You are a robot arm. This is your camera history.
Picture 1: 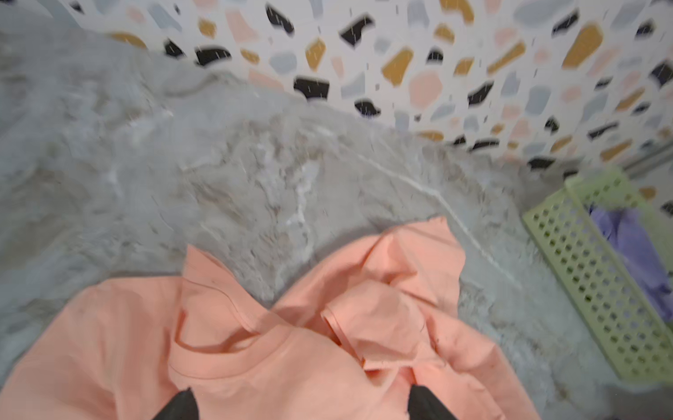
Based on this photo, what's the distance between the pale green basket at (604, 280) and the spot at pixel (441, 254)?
25.1 centimeters
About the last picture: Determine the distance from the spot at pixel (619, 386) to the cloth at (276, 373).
52.1 centimeters
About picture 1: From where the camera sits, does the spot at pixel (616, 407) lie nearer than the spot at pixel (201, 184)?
no
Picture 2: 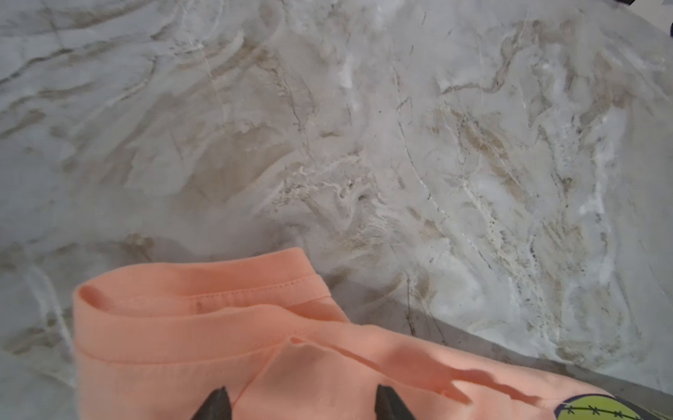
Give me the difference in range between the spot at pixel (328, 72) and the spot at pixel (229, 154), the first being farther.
3.4 centimeters
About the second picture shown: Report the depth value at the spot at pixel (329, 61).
18.9 centimeters
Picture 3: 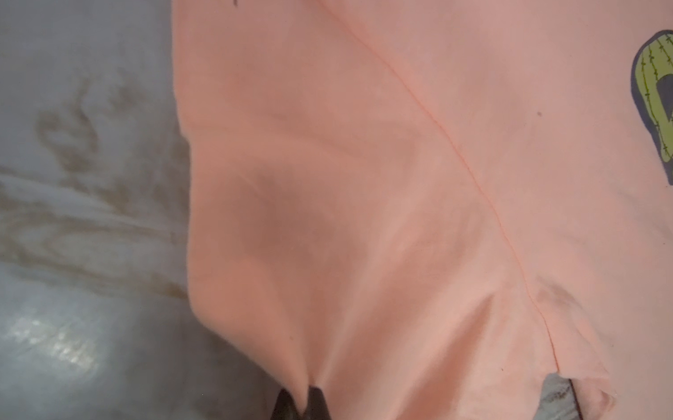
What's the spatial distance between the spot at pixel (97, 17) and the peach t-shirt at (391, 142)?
9.9 centimeters
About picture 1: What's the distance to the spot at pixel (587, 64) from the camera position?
49.7 centimeters
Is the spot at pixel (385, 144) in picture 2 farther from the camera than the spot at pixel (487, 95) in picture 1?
no
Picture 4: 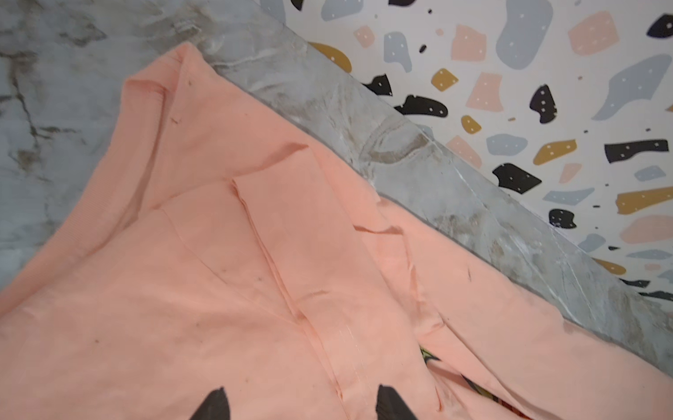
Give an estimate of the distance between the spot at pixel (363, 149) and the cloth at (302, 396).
19.9 centimeters
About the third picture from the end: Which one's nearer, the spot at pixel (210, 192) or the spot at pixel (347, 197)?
the spot at pixel (210, 192)
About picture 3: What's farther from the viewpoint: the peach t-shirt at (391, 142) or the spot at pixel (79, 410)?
the peach t-shirt at (391, 142)
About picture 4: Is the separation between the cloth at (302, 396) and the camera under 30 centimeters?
yes
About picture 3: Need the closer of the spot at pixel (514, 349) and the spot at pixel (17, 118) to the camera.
the spot at pixel (17, 118)
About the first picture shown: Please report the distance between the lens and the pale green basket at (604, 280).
46.8 centimeters
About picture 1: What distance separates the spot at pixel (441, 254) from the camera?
41.9 centimeters
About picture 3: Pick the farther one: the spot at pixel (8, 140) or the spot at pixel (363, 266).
the spot at pixel (363, 266)
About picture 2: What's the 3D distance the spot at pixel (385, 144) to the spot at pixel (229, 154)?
9.2 centimeters
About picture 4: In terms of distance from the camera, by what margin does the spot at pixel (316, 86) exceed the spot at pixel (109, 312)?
12.5 centimeters
